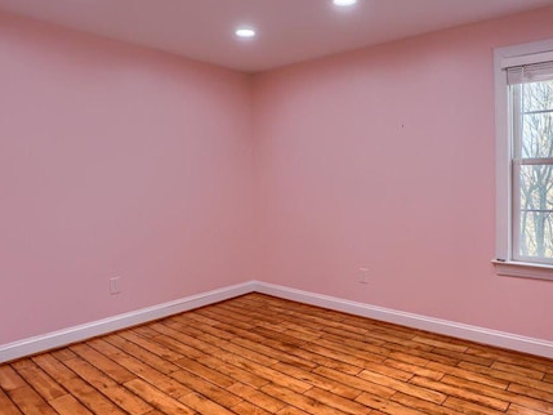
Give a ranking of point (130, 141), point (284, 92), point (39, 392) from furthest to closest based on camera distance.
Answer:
point (284, 92)
point (130, 141)
point (39, 392)

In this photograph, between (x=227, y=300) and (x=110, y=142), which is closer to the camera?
(x=110, y=142)

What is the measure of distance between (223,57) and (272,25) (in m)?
1.04

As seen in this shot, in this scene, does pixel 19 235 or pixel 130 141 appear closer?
pixel 19 235

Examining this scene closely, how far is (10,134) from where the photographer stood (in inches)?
129

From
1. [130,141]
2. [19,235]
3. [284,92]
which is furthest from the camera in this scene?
[284,92]

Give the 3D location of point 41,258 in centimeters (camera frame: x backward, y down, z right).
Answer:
(-349, 38, -180)

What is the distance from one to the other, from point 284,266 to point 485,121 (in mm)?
2594

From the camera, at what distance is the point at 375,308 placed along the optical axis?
407cm

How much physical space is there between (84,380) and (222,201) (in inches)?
89.4

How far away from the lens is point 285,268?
488 cm

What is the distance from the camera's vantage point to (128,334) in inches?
152

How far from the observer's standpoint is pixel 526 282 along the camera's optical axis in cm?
315

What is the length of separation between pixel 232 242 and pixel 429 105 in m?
2.58

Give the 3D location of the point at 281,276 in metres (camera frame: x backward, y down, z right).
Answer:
(-4.92, 0.76, 0.07)

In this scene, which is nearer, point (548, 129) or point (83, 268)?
point (548, 129)

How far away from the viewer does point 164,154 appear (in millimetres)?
4220

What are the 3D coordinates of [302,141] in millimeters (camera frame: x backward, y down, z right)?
(-4584, -711, 280)

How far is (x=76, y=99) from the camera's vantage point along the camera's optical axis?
11.9 feet

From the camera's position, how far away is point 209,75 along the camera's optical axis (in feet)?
15.1

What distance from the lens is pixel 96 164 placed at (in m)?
3.75

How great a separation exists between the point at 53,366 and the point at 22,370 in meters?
0.19

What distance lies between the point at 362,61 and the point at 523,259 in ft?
7.26
